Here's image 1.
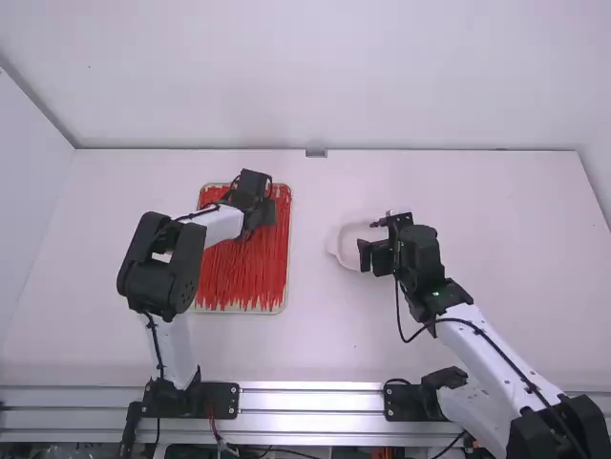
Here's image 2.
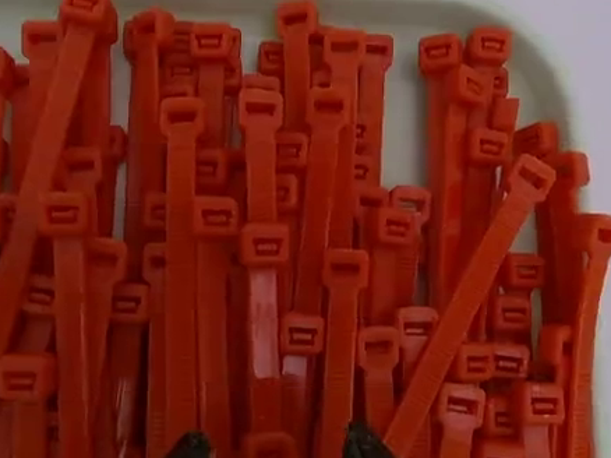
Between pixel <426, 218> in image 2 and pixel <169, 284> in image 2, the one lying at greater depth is pixel <426, 218> in image 2.
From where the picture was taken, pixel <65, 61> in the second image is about eleven centimetres away.
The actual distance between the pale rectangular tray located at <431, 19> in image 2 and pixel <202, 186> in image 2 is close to seven centimetres.
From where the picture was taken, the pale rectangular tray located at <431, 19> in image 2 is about fourteen centimetres away.
